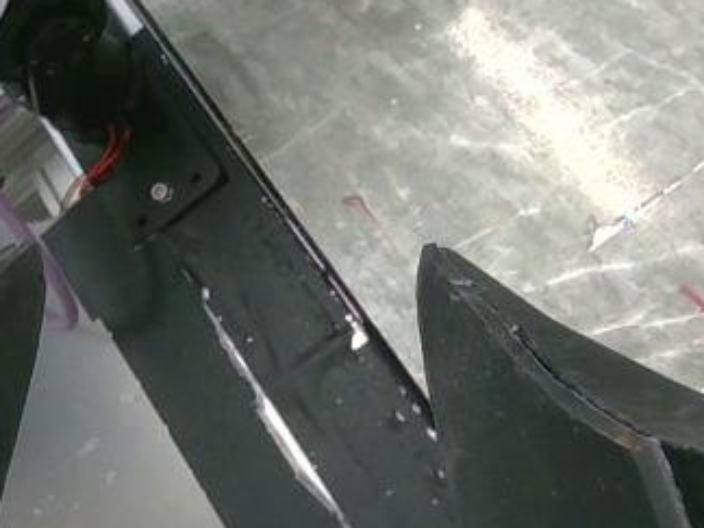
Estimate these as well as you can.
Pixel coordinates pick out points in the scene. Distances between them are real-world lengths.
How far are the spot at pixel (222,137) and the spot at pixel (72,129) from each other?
3.4 inches
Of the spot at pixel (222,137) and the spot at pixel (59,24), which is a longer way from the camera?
The spot at pixel (222,137)
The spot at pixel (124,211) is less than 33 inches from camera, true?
Yes
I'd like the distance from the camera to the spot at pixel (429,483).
17.1 inches
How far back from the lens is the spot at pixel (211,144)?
19.1 inches
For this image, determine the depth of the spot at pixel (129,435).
18.6 inches
